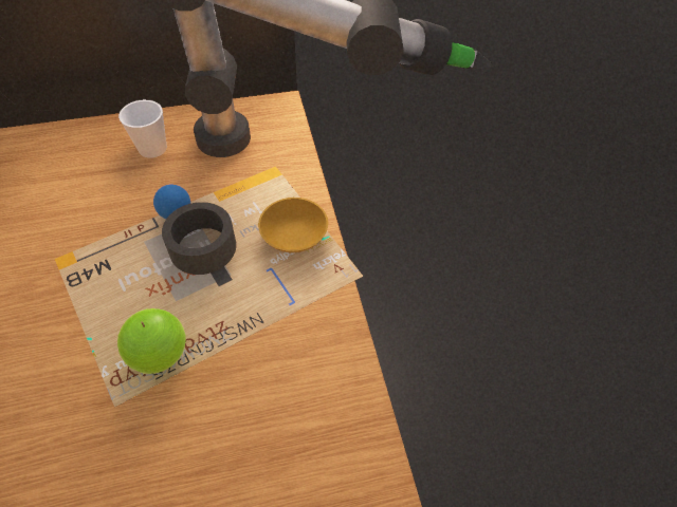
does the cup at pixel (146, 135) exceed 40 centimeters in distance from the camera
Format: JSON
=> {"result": true}
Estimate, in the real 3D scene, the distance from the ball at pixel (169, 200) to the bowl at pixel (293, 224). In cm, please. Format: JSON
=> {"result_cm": 19.3}
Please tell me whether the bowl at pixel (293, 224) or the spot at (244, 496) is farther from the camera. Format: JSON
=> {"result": "bowl at pixel (293, 224)"}
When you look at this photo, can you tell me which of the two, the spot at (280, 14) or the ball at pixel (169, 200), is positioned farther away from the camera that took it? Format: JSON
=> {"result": "ball at pixel (169, 200)"}
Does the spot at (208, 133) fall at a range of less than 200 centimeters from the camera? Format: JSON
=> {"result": true}
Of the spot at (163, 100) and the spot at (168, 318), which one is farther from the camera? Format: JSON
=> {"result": "spot at (163, 100)"}
